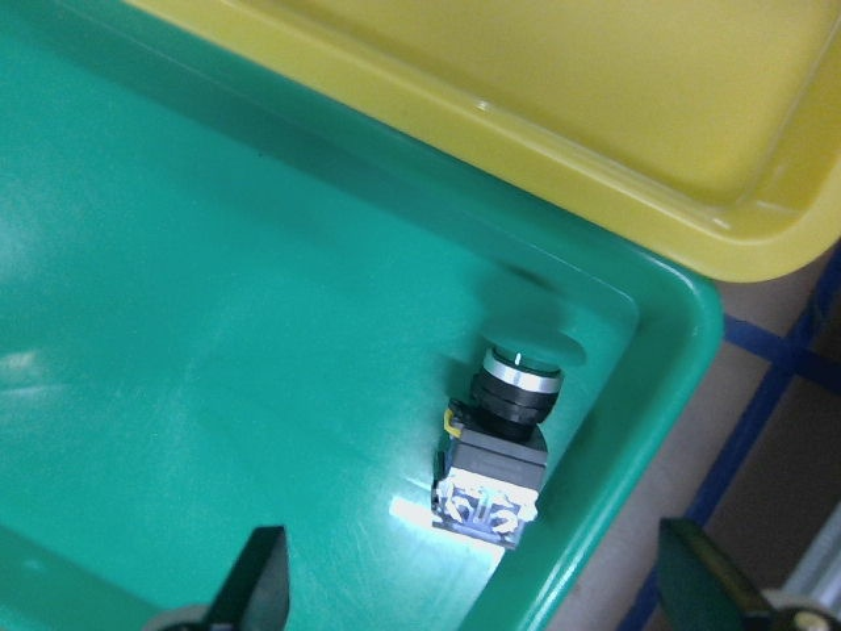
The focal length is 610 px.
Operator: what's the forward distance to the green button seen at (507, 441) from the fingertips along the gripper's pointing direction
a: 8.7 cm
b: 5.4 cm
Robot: b
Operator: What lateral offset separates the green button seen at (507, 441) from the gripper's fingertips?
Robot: 1.8 cm to the right
